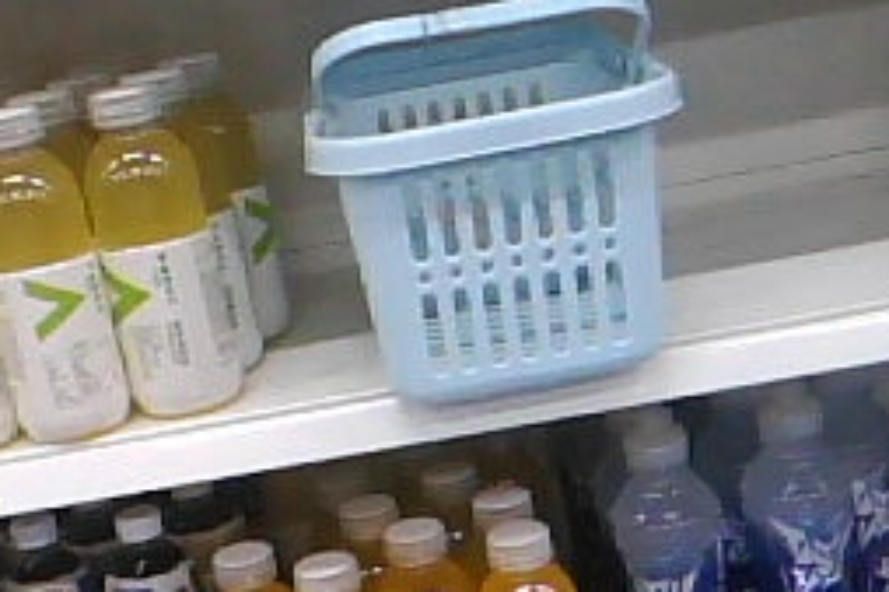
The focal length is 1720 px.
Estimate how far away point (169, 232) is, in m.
0.961
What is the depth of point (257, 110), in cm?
126.2
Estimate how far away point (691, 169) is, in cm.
128.6
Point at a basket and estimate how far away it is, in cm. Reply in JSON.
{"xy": [484, 134], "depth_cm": 86.0}
